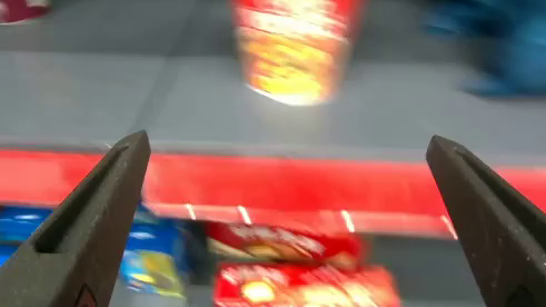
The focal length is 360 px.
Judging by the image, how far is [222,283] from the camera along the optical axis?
48.0cm

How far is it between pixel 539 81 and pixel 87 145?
0.336 m

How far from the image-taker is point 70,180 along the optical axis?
10.02 inches

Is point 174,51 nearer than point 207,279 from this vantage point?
Yes

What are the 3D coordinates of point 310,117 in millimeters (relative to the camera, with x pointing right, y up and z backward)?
(28, 27, -274)

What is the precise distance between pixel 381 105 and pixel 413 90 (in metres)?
0.037

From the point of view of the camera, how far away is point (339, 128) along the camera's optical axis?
0.265 meters

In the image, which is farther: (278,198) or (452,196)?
(278,198)

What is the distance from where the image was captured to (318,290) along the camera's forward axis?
1.551 feet

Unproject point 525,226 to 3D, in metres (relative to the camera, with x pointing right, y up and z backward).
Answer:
(0.060, -0.017, -0.087)

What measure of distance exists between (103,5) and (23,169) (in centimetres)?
25.6

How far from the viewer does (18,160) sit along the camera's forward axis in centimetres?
25.0

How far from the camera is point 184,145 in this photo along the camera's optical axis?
0.253 meters

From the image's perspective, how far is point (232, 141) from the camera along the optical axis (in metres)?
0.255

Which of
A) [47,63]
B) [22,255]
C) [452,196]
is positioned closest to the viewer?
[22,255]

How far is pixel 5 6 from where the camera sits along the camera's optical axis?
37.6 cm

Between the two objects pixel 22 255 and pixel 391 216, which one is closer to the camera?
pixel 22 255

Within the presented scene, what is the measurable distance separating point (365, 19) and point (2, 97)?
0.358 meters

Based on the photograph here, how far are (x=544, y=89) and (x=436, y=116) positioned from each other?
9.0 cm

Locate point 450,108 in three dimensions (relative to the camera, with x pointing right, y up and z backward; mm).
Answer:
(137, 35, -283)

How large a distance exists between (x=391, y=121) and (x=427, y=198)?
0.201 feet

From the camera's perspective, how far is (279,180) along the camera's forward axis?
24.8 centimetres

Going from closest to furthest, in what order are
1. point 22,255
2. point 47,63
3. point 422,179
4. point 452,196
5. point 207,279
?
point 22,255 < point 452,196 < point 422,179 < point 47,63 < point 207,279
